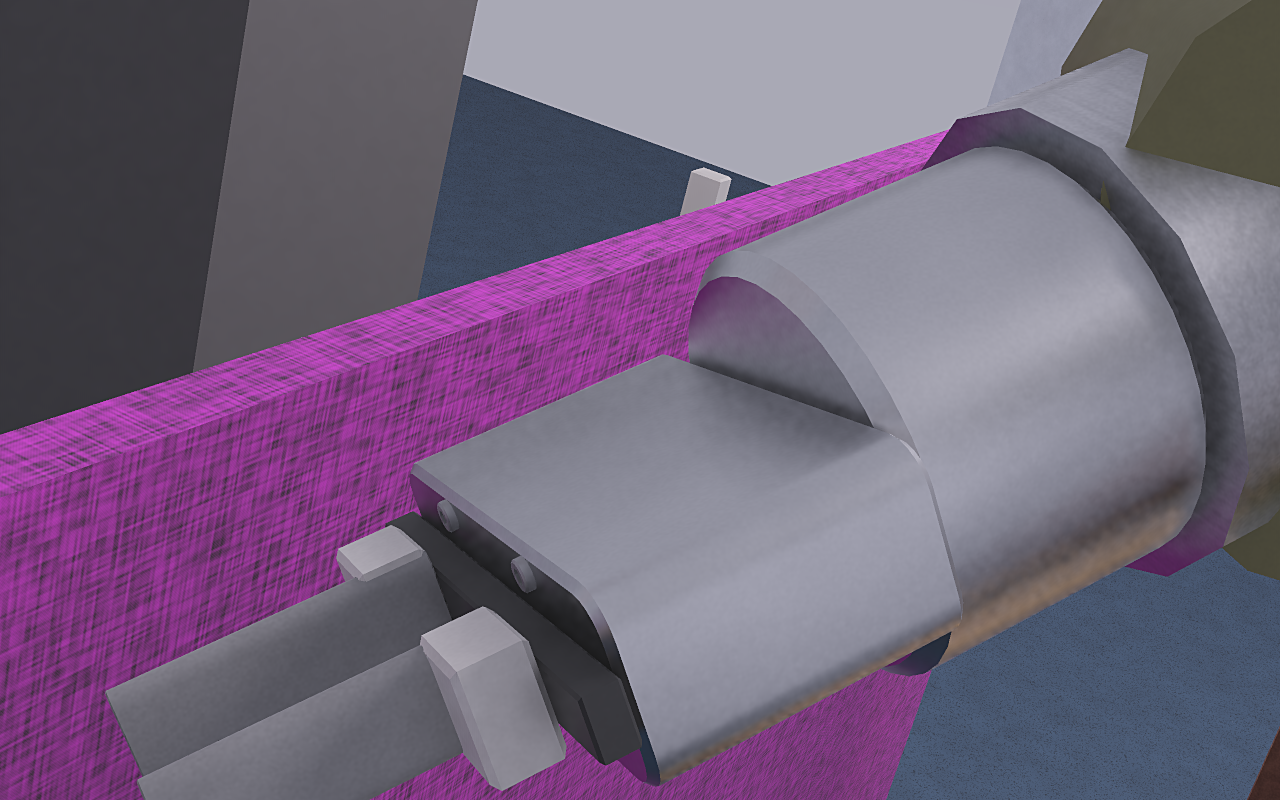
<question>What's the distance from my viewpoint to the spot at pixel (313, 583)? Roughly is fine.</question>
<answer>0.45 metres</answer>
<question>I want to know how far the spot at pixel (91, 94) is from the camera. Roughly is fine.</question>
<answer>1.69 metres</answer>
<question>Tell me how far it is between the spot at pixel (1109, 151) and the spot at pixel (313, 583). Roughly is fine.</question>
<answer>0.27 metres</answer>
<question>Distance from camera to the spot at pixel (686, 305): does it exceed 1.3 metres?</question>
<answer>No</answer>
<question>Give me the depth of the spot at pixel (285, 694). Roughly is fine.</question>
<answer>0.25 metres</answer>
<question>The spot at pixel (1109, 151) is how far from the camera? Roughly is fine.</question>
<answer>0.25 metres</answer>
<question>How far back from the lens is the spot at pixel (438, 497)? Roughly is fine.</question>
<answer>0.26 metres</answer>
